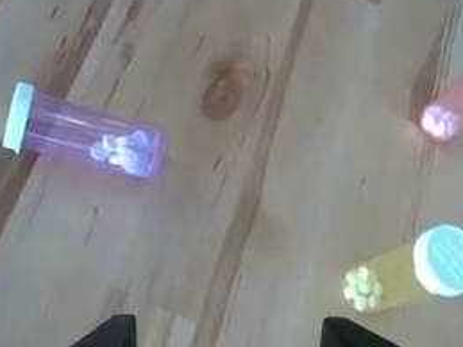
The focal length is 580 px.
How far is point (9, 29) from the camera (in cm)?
25.7
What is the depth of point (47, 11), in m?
0.264
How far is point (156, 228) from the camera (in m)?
0.252
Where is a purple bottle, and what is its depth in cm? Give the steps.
Location: (79, 129)
Edges: (7, 114), (161, 152)
Span in pixels = √((161 - 7)² + (152 - 114)²) = 159 px
Real span ≈ 6.4 cm
Depth = focal length × real span / span in pixels = 580 × 6.4 / 159 = 23.3 cm
